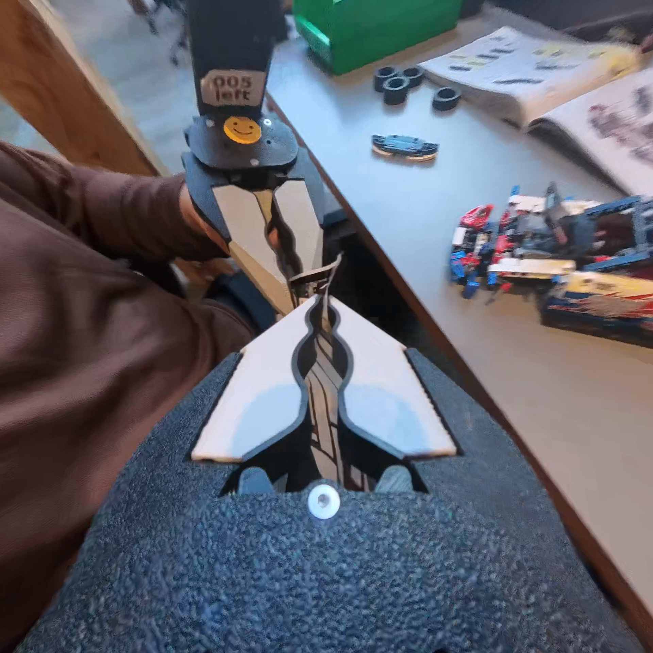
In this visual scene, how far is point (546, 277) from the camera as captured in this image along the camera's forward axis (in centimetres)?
24.5

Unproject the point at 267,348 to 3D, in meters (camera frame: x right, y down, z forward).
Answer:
(-0.021, 0.008, 0.098)

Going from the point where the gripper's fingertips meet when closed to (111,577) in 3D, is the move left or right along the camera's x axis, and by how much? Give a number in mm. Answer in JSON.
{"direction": "left", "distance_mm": 33}

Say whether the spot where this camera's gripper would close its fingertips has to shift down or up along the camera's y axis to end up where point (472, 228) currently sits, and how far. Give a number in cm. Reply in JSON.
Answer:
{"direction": "up", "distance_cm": 9.6}

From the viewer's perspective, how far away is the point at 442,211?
0.35 metres

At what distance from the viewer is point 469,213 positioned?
1.023 ft

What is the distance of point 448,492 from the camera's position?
0.187 ft

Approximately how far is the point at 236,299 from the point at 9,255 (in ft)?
0.82

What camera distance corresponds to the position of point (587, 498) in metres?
0.20

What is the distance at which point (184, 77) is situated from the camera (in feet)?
8.01

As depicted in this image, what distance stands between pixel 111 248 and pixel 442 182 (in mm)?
439

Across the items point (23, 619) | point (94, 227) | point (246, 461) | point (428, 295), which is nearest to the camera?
point (246, 461)

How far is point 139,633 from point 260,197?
8.62 inches

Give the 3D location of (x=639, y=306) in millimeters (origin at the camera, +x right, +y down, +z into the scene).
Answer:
(257, -16, 224)

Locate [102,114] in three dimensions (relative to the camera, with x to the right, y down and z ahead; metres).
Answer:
(-0.566, -0.538, 0.693)

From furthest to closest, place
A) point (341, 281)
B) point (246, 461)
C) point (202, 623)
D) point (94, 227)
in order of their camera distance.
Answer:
point (341, 281), point (94, 227), point (246, 461), point (202, 623)

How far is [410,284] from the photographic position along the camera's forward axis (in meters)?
0.31

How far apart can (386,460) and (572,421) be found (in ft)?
0.83

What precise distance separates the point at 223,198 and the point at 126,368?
0.17 m

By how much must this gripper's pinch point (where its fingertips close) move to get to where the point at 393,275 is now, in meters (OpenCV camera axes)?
(0.084, -0.049, 0.187)

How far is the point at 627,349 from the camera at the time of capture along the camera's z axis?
244 millimetres

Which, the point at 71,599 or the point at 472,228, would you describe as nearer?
the point at 71,599

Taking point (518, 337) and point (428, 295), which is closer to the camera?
point (518, 337)

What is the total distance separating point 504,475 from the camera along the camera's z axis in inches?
2.37

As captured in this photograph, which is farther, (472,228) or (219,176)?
(472,228)

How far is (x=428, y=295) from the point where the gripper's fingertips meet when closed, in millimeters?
188

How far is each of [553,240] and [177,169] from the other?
218.4 centimetres
